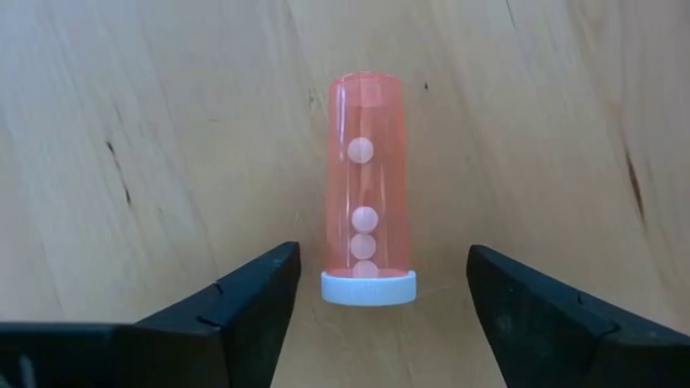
If this picture were rotated 90 degrees clockwise, which of the white cap seen at column 350, row 291 or the pink bottle seen at column 360, row 136 would be further left?
the white cap
Discarding the one that sits lower in the picture, which of the white cap seen at column 350, row 291 or the pink bottle seen at column 360, row 136 is kept?
the pink bottle
